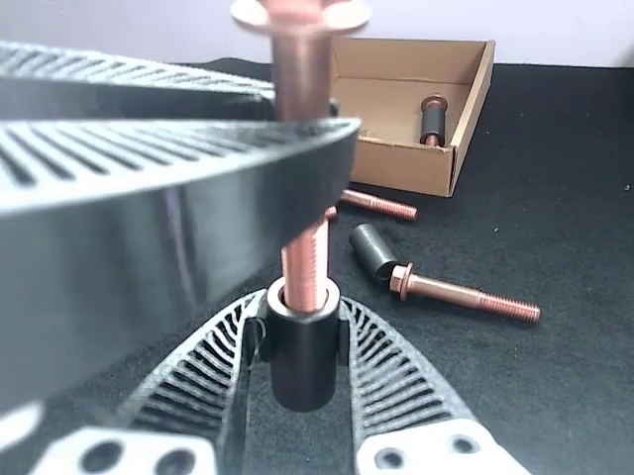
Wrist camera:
Input: i need the depth for pixel column 566, row 206
In centimetres, please. Number only.
Output: 28.0
Input: i need the depth for pixel column 307, row 104
In centimetres, please. Number only.
Output: 7.7
Input: i need the depth for pixel column 355, row 93
In centimetres, please. Number only.
Output: 40.8
Input: i need the depth for pixel column 438, row 40
In centimetres, please. Number only.
Output: 37.8
Input: i need the depth for pixel column 589, row 203
In centimetres, please. Number only.
Output: 28.0
Input: i need the depth for pixel column 496, row 219
In centimetres, please. Number only.
Output: 28.1
Input: What is the direct line distance between pixel column 566, row 206 and pixel column 355, row 93, in centimetres? Number only.
Output: 21.0
Input: Give me the range from the camera to pixel column 563, row 142. In centimetres, please. Number only.
Output: 32.5
